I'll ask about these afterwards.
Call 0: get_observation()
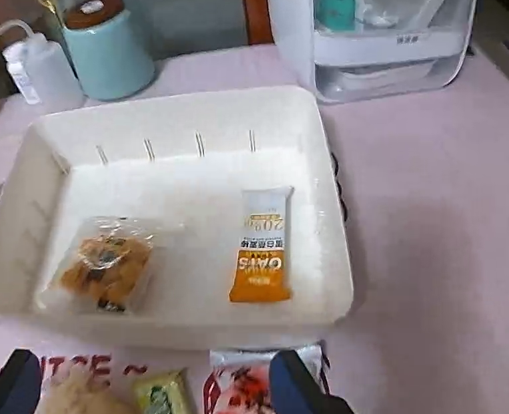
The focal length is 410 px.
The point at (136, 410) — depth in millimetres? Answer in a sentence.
Seen from the camera, the point at (136, 410) lies at a depth of 282 mm.
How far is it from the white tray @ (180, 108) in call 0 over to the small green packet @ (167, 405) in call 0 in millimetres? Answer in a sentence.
distance from the white tray @ (180, 108) in call 0 to the small green packet @ (167, 405) in call 0 is roughly 283 mm
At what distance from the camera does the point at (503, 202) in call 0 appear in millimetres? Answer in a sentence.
From the lens, the point at (503, 202) in call 0 is about 411 mm away.
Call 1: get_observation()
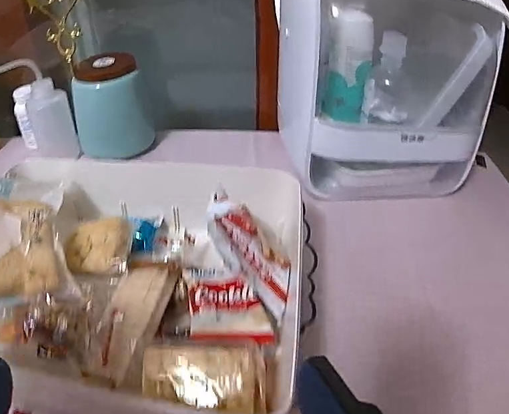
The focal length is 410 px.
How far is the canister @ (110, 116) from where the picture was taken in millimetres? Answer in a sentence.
Measured from the camera, the canister @ (110, 116) is 496 mm away.
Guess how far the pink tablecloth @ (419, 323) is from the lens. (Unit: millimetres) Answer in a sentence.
The camera is separated from the pink tablecloth @ (419, 323) by 365 mm.
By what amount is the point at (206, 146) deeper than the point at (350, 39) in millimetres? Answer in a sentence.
Relative to the camera, the point at (206, 146) is deeper than the point at (350, 39) by 178 mm.
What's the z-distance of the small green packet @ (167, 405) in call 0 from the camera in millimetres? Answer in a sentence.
The depth at the small green packet @ (167, 405) in call 0 is 286 mm.
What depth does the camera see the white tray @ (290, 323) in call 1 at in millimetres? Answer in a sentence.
In camera coordinates, the white tray @ (290, 323) in call 1 has a depth of 274 mm.
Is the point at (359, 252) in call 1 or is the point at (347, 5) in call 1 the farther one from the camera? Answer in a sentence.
When the point at (359, 252) in call 1 and the point at (347, 5) in call 1 are compared by camera distance, the farther is the point at (359, 252) in call 1.
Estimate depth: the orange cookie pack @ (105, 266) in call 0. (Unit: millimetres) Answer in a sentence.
The distance between the lens and the orange cookie pack @ (105, 266) in call 0 is 334 mm.
